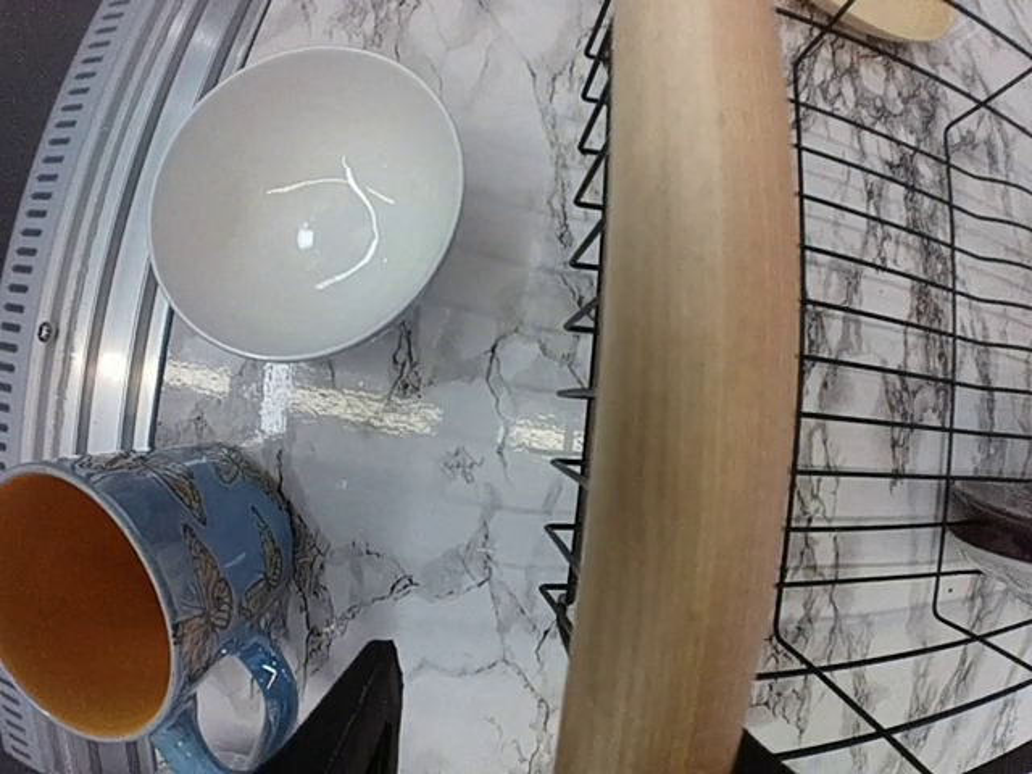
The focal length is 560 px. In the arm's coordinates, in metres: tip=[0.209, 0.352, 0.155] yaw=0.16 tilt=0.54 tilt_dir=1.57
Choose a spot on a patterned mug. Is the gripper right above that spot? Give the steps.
Patterned mug: pixel (145, 563)
Going straight down, the gripper lands at: (476, 524)
Gap right in the picture ≈ -0.090 m
Gap up in the picture ≈ 0.007 m (measured in the arm's xy plane; from this camera angle, the point appears below the landing spot)
Picture right, in the arm's axes = (cos(yaw), sin(yaw)) = (cos(0.16), sin(0.16)) = (0.987, 0.159)
Picture up, in the arm's axes = (-sin(yaw), cos(yaw)) = (-0.159, 0.987)
Move = gap right · picture right + gap up · picture up = -0.090 · (0.987, 0.159) + 0.007 · (-0.159, 0.987) = (-0.090, -0.007) m
New position = tip + move = (0.209, 0.352) + (-0.090, -0.007) = (0.119, 0.345) m
Distance to move = √((-0.090)² + (-0.007)²) = 0.090 m
Lined up (within 0.02 m)? 0.090 ≥ 0.02, so no
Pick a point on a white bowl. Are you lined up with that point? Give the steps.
White bowl: pixel (307, 202)
Going straight down, the gripper lands at: (476, 524)
Gap right in the picture ≈ -0.075 m
Gap up in the picture ≈ 0.139 m
Picture right, in the arm's axes = (cos(yaw), sin(yaw)) = (cos(0.16), sin(0.16)) = (0.987, 0.159)
Picture up, in the arm's axes = (-sin(yaw), cos(yaw)) = (-0.159, 0.987)
Move = gap right · picture right + gap up · picture up = -0.075 · (0.987, 0.159) + 0.139 · (-0.159, 0.987) = (-0.096, 0.125) m
New position = tip + move = (0.209, 0.352) + (-0.096, 0.125) = (0.113, 0.477) m
Distance to move = √((-0.096)² + 0.125²) = 0.158 m
Lined up (within 0.02 m)? 0.158 ≥ 0.02, so no
